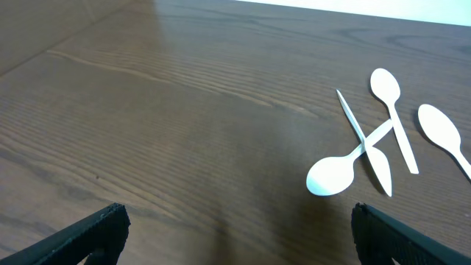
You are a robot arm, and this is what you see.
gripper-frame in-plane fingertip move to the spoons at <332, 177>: 93 millimeters to the right and 69 millimeters down.
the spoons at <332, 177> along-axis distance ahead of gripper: 120 millimeters.
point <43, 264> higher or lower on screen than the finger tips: Lower.
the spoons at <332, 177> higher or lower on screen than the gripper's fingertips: Higher.
